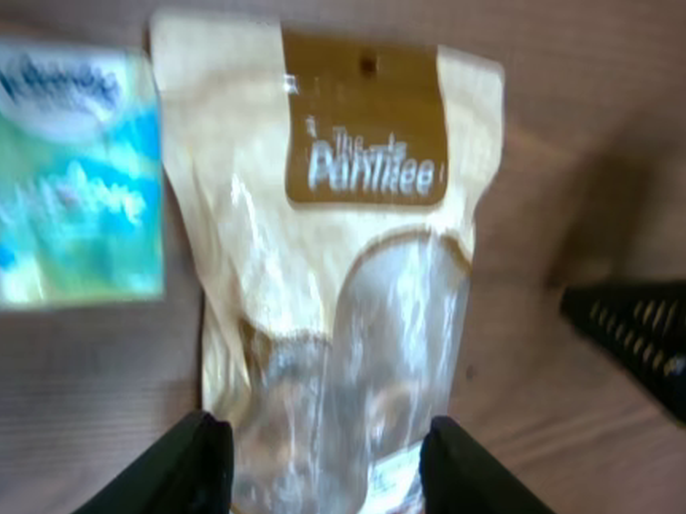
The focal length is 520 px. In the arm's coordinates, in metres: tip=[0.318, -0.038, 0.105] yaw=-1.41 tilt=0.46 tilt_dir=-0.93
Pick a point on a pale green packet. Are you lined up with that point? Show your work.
Pale green packet: pixel (56, 101)
Spot straight below the gripper: (206, 288)
Gap right in the picture ~ -0.041 m
Gap up in the picture ~ 0.061 m
Picture right, in the arm's axes = (cos(yaw), sin(yaw)) = (cos(-1.41), sin(-1.41)) = (0.160, -0.987)
Picture up, in the arm's axes = (-sin(yaw), cos(yaw)) = (0.987, 0.160)
Move = gap right * picture right + gap up * picture up = -0.041 * (0.160, -0.987) + 0.061 * (0.987, 0.160) = (0.054, 0.050) m
Target = tip + move = (0.318, -0.038) + (0.054, 0.050) = (0.372, 0.012) m
Distance to move = sqrt(0.054**2 + 0.050**2) = 0.074 m
Lined up (within 0.02 m)? 0.074 >= 0.02, so no
